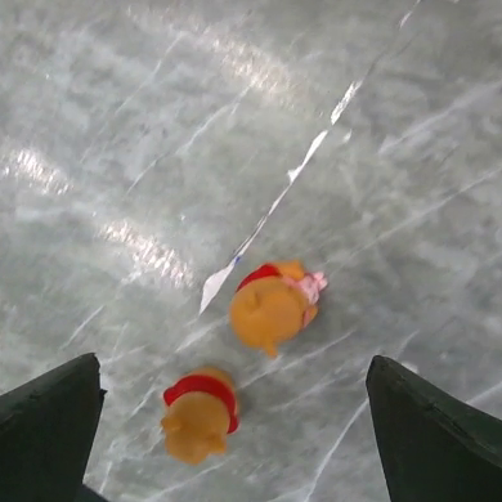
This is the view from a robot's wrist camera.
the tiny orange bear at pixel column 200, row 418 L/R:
left
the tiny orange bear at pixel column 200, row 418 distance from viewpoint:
18.0cm
